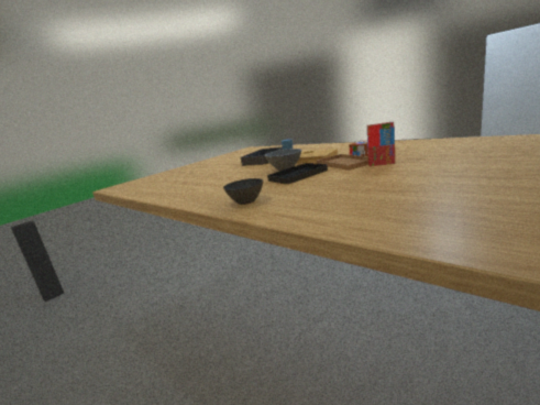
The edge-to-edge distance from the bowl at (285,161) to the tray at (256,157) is 86 millimetres.
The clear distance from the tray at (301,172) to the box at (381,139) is 97 millimetres.
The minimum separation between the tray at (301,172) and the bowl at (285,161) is 18 millimetres.
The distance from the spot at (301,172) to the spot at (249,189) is 249 millimetres.
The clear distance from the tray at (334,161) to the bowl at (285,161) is 44 millimetres.
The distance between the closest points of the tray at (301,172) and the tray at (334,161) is 23 millimetres.
